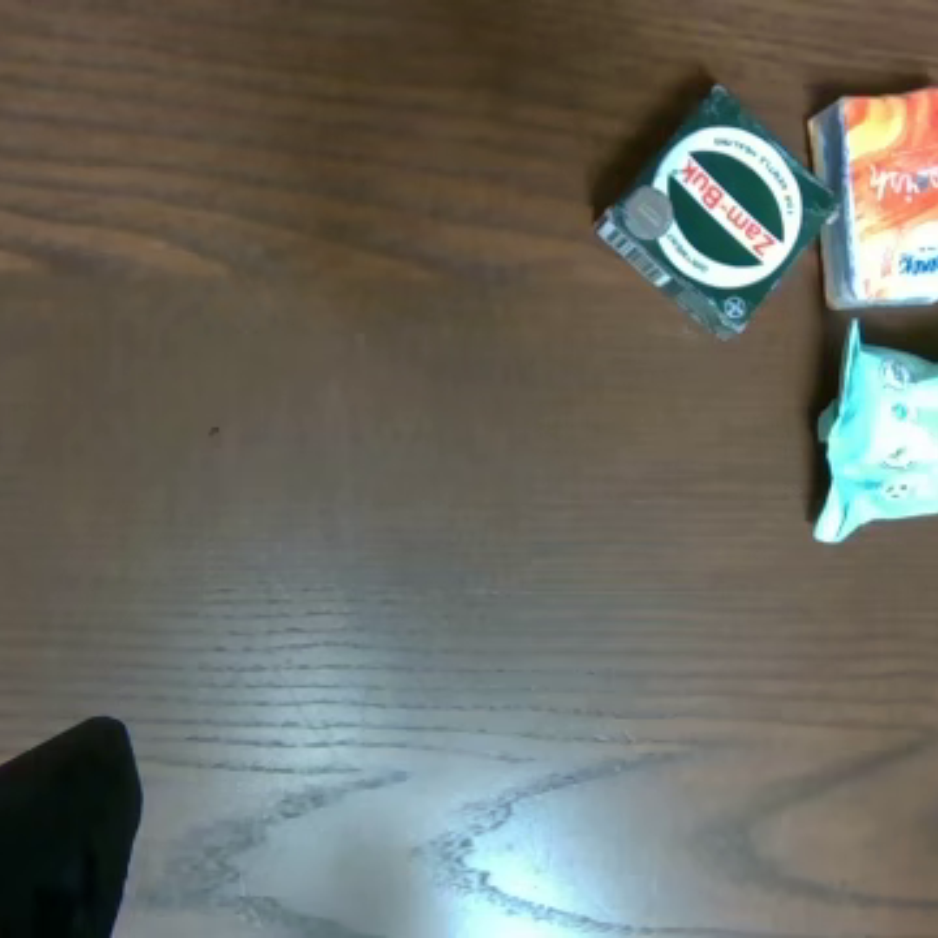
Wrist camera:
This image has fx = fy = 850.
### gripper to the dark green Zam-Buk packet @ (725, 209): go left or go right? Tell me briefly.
From what I can see, right.

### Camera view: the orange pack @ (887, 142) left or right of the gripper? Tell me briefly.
The orange pack @ (887, 142)? right.

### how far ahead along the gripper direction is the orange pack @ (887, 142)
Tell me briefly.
25 cm forward.

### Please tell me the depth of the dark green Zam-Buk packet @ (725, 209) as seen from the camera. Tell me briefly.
Roughly 30 cm from the viewpoint.

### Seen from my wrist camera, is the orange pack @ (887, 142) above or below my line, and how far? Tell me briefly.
A correction of 5 cm up.

